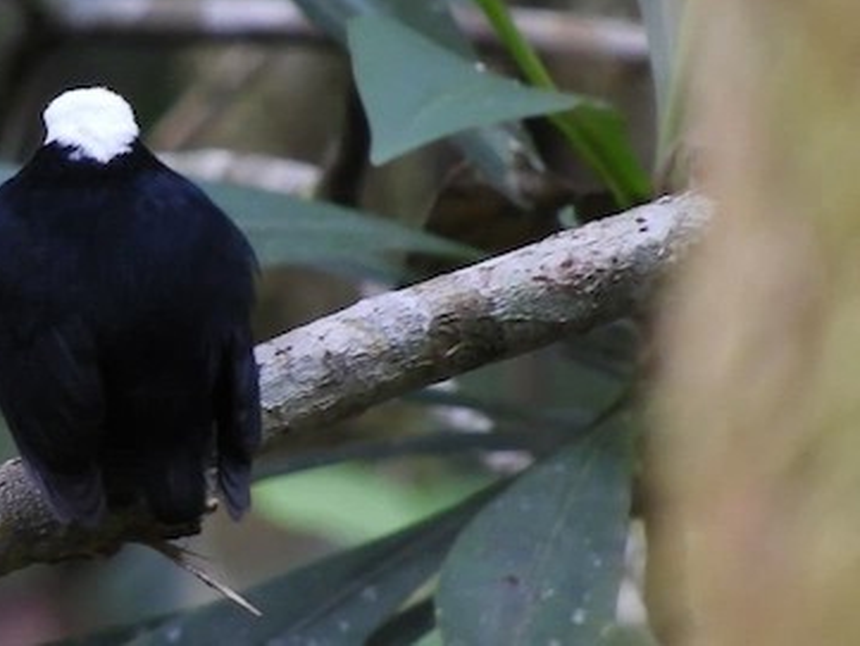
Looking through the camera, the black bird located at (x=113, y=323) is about 54.9 cm away.
